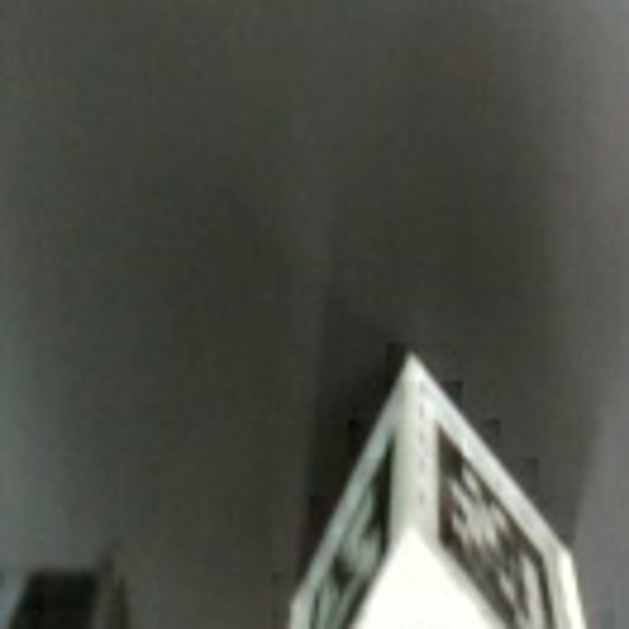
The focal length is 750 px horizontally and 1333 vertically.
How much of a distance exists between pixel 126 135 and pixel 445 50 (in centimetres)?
4.6

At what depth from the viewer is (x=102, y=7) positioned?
0.349 ft

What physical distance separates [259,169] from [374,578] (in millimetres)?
39

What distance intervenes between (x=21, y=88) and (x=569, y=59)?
0.251ft

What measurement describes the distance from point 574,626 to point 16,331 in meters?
0.083

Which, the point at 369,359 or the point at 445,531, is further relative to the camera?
the point at 369,359

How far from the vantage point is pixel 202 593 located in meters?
0.122

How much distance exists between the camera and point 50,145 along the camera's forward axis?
11.1cm

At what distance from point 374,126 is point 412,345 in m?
0.019

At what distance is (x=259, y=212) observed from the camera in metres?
0.109

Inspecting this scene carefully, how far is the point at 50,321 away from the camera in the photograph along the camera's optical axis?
117 millimetres

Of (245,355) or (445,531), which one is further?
(245,355)

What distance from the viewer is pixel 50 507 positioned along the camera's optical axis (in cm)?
12.3

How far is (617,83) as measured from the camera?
98 millimetres

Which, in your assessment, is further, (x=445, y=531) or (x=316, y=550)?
(x=316, y=550)

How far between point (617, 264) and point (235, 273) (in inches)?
2.16

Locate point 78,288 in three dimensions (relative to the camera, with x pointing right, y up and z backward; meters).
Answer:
(-0.034, 0.002, -0.115)

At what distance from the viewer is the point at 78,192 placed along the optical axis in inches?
4.42

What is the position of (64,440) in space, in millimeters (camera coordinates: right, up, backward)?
(-38, -11, -120)

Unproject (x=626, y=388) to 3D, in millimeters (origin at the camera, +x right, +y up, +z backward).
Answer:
(45, -6, -107)

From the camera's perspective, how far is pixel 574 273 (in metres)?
0.104
